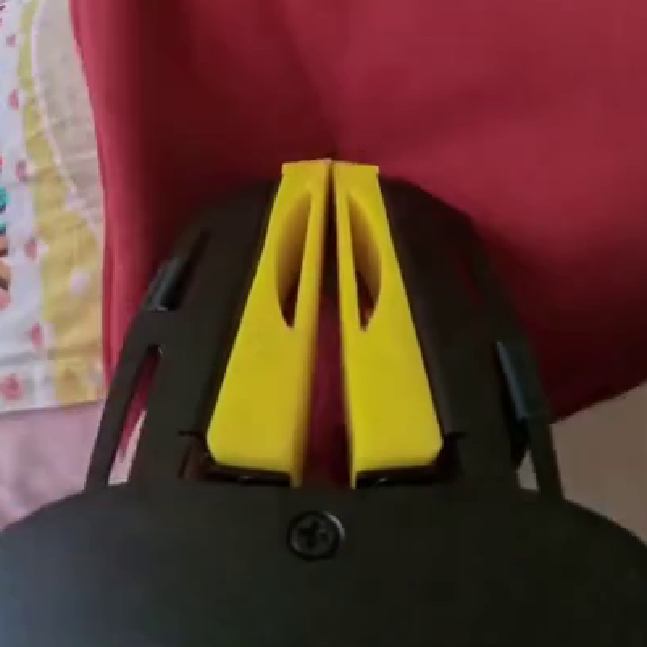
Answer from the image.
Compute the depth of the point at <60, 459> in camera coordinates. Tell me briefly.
The point at <60, 459> lies at roughly 15.6 centimeters from the camera.

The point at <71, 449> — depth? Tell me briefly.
In this image, the depth of the point at <71, 449> is roughly 15.5 centimeters.

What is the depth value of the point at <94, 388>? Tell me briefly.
The distance from the camera to the point at <94, 388> is 15.0 centimeters.

